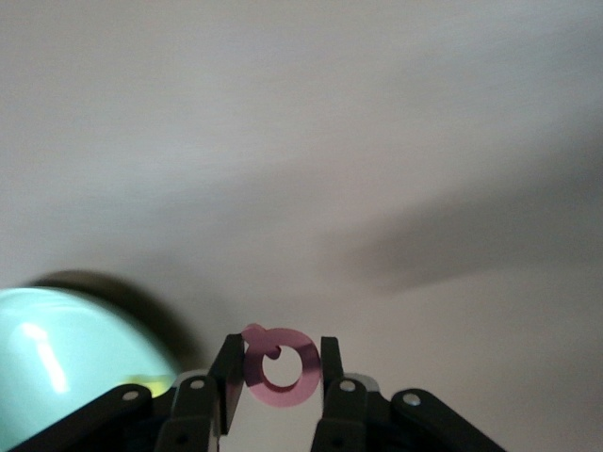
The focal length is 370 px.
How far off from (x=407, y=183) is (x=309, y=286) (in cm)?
9.2

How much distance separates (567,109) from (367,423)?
192 millimetres

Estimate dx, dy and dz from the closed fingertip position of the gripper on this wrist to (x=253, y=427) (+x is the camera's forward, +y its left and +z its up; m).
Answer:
(0.121, 0.029, -0.093)

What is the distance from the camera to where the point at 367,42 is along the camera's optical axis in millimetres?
198

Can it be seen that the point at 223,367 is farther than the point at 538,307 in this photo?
No

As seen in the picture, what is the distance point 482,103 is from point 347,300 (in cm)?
14.2

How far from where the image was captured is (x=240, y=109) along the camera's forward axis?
0.218 m

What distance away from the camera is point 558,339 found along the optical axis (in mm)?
227

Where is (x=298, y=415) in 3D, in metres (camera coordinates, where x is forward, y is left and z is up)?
(0.275, 0.005, -0.140)

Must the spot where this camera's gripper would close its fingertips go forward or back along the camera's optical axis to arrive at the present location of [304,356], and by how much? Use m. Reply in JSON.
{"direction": "back", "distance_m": 0.019}

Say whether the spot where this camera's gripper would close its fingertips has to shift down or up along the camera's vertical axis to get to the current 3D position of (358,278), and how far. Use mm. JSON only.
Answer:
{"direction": "up", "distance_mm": 31}

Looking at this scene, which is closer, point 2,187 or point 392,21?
point 392,21

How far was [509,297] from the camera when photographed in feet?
0.735

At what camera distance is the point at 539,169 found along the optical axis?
0.662 feet

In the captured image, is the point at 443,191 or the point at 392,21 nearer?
the point at 392,21

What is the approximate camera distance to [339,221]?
0.228 meters

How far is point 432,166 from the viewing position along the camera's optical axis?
21.0 centimetres

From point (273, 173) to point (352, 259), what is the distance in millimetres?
73

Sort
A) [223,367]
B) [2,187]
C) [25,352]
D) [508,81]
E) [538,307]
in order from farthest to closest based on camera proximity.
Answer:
[25,352]
[2,187]
[538,307]
[508,81]
[223,367]

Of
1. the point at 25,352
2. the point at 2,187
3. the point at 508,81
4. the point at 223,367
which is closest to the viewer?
the point at 223,367

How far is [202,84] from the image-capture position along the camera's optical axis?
218 mm

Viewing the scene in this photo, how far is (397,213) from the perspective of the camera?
221mm

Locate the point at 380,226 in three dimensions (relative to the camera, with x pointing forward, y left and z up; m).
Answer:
(0.225, -0.046, 0.002)

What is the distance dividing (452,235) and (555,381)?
12.1 cm

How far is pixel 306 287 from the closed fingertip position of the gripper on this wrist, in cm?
8.4

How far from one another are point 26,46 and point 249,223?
178 mm

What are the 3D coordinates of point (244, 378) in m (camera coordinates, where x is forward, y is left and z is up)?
(0.148, 0.024, -0.060)
